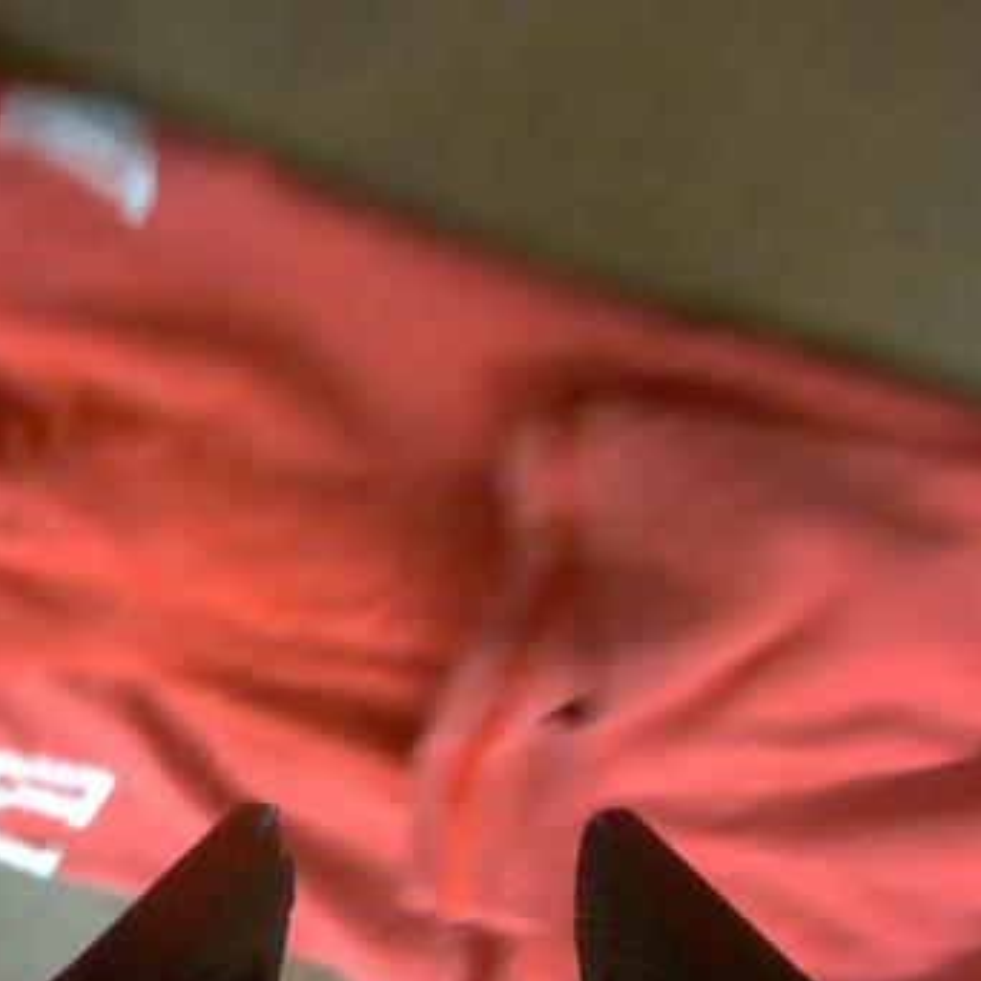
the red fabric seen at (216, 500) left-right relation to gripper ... left
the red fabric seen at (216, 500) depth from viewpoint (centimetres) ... 22
